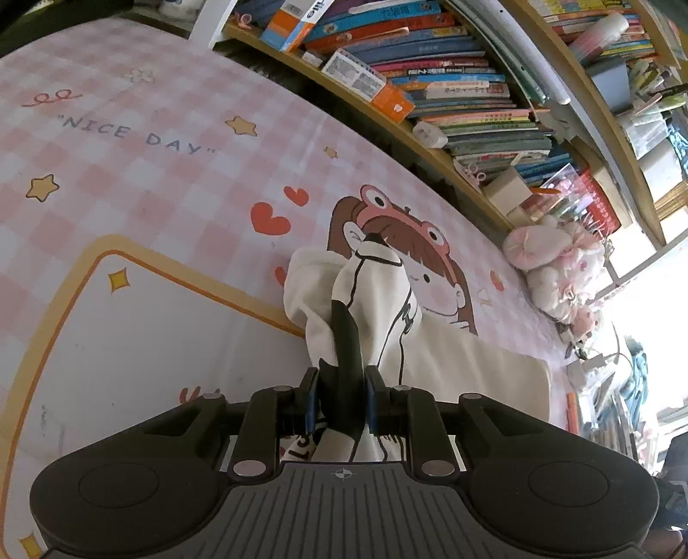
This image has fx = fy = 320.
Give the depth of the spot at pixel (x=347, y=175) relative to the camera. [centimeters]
33.8 cm
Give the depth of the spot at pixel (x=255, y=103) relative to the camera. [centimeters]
31.1 cm
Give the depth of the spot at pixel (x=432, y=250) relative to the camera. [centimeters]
36.7 cm
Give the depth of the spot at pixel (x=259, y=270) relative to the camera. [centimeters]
20.8 cm
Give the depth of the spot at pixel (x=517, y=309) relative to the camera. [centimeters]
45.4 cm
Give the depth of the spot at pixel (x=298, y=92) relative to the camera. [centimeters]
46.9 cm
